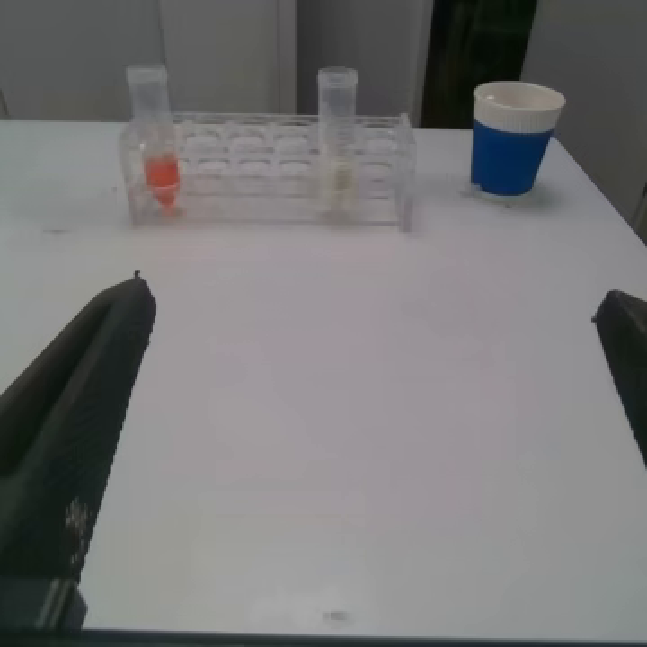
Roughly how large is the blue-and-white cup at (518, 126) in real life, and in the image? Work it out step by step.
True size ~ 10.2 cm
Edges: (514, 195), (521, 82)
Size in pixels = sqrt((521 - 514)**2 + (195 - 82)**2) = 113 px
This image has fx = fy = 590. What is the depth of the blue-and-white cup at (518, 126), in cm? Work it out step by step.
Distance = focal length * true size / size in pixels = 590 * 10.2 / 113 = 53.3 cm
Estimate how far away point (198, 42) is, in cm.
121.9
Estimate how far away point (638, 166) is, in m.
1.560
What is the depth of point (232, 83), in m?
1.186
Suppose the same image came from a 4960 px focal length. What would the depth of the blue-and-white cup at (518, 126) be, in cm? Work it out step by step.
Distance = focal length * true size / size in pixels = 4960 * 10.2 / 113 = 447.7 cm
